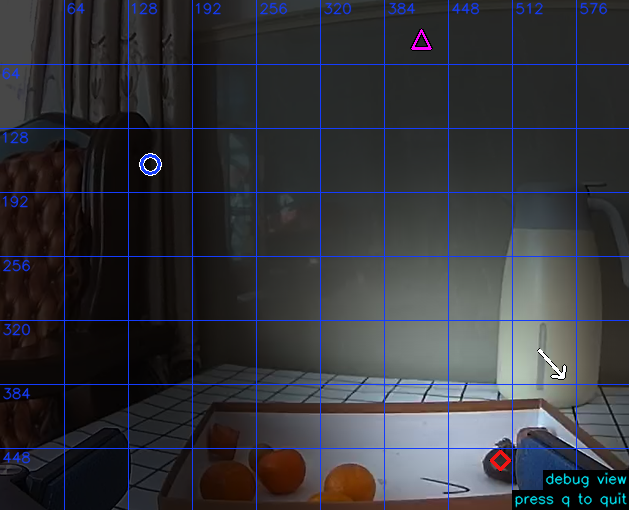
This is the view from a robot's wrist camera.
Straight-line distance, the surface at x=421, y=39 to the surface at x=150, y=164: 47.3 cm.
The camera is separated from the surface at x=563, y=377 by 65.1 cm.
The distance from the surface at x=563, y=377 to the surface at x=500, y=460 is 23.7 cm.
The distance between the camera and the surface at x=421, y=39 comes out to 84.6 cm.
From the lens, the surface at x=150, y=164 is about 93.3 cm away.
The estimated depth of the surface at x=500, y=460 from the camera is 46.1 cm.
